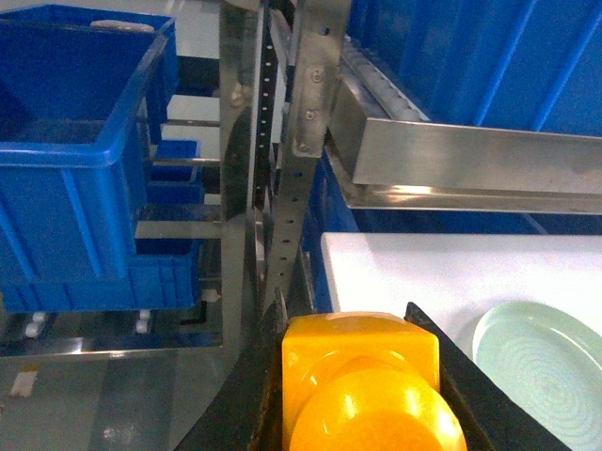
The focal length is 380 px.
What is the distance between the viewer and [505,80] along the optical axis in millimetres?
342

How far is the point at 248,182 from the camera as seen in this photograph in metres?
0.535

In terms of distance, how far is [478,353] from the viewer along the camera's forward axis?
1.271 ft

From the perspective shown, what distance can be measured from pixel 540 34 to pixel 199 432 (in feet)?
1.270

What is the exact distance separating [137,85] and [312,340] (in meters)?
0.487

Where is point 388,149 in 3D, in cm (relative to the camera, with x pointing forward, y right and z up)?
(36.5, 7.5, 8.1)

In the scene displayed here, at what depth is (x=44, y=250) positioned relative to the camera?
0.378 m

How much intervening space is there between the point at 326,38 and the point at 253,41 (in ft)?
0.270

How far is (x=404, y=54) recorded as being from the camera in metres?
0.437

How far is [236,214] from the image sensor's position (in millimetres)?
560

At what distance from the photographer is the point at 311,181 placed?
0.572 metres

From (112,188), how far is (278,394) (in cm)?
34.7

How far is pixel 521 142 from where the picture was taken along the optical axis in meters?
0.373

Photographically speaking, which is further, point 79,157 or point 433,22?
point 433,22

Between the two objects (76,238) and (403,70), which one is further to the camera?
(403,70)

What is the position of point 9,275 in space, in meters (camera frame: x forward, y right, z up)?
(0.393, -0.311, -0.044)

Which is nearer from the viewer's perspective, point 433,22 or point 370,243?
point 433,22
